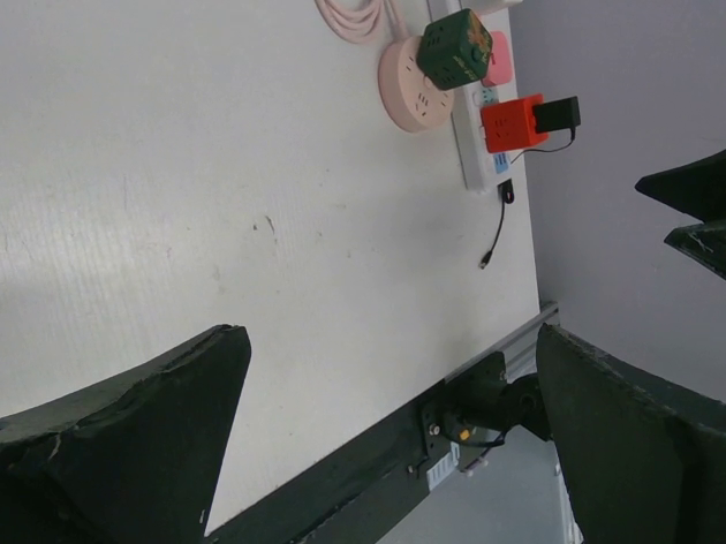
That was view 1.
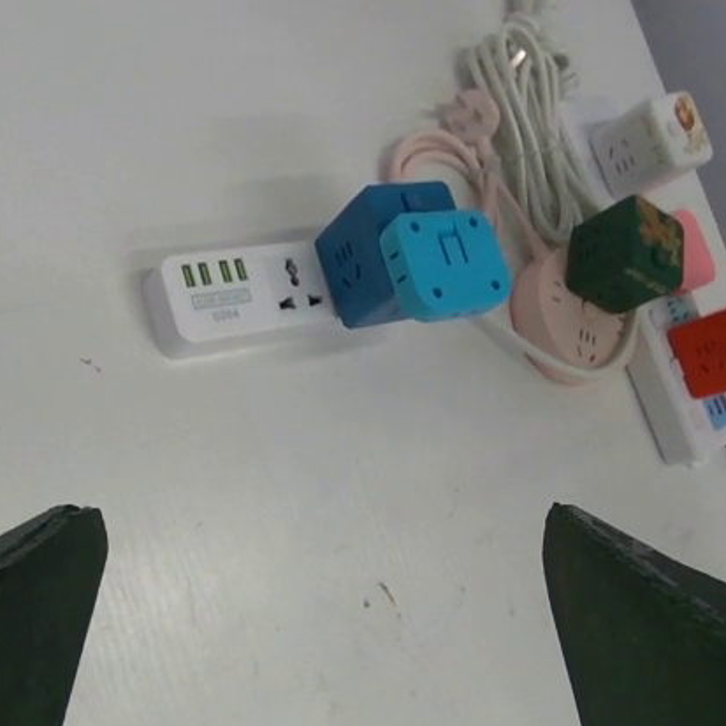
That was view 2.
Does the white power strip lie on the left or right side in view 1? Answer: right
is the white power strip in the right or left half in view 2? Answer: left
